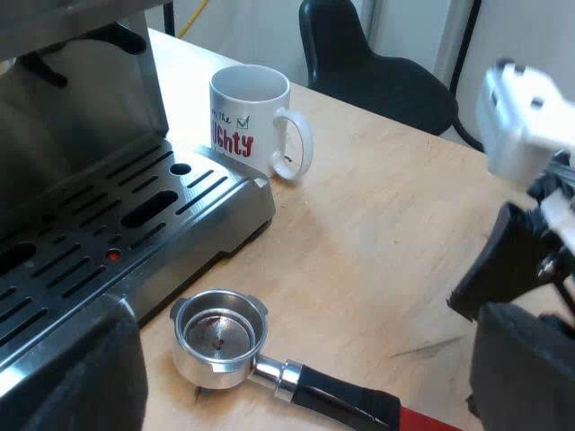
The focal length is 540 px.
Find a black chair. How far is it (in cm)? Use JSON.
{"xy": [377, 63], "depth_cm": 123.8}
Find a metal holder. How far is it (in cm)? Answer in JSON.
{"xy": [219, 337], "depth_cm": 36.7}
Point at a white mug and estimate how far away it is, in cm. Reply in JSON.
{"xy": [250, 121], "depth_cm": 52.6}
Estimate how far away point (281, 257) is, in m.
0.495
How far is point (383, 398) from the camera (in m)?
0.364
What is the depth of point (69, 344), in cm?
34.6
